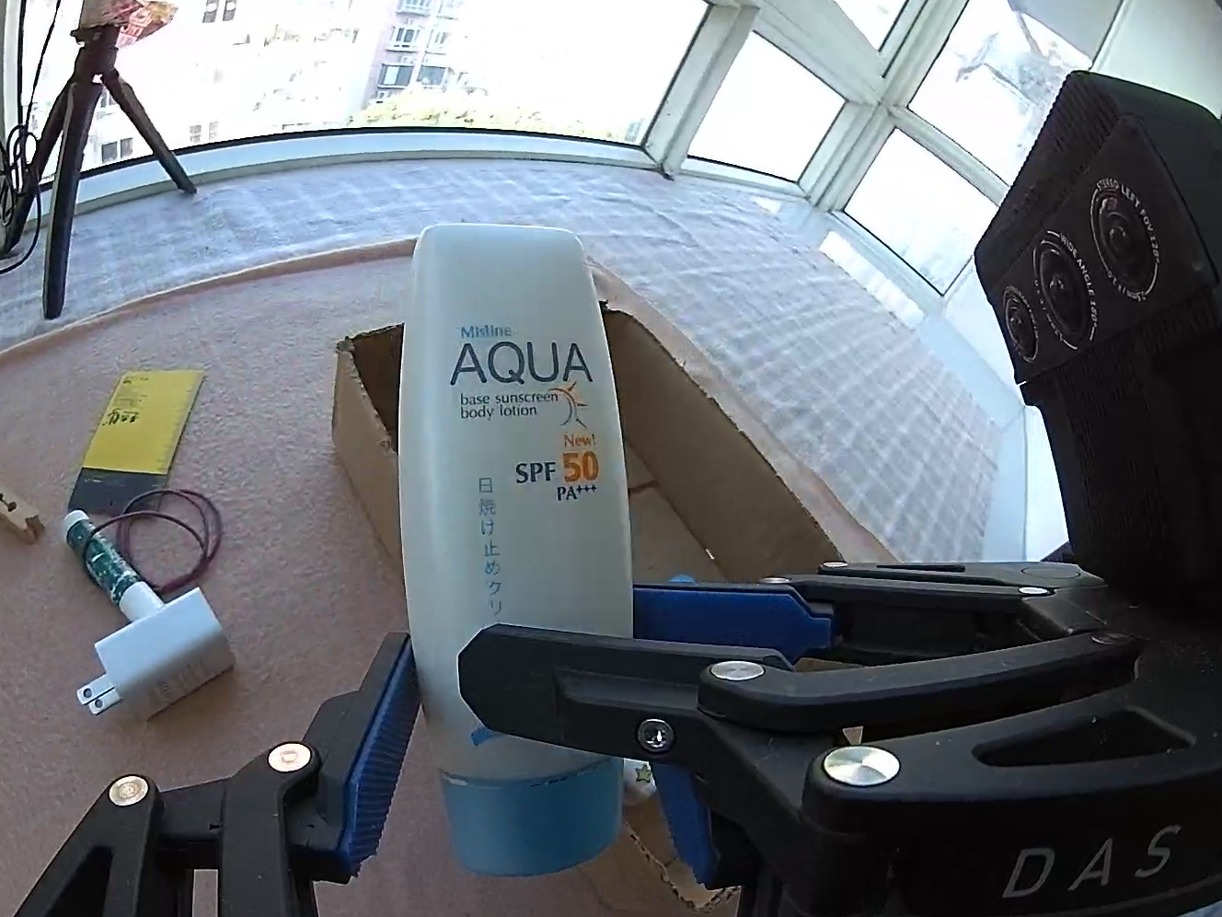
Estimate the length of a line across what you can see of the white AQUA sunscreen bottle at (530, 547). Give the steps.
Physical size: about 4.5 cm
Endpoints: (402, 555), (630, 541)
Size in pixels = sqrt((630 - 402)^2 + (555 - 541)^2) = 228 px
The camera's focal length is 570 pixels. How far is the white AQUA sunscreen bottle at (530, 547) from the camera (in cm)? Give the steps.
Depth = focal length * physical size / size in pixels = 570 * 4.5 / 228 = 11.2 cm
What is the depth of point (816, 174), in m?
1.14
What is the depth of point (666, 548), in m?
0.30
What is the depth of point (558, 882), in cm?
18.3
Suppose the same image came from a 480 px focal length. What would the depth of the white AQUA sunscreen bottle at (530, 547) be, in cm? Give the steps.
Depth = focal length * physical size / size in pixels = 480 * 4.5 / 228 = 9.5 cm
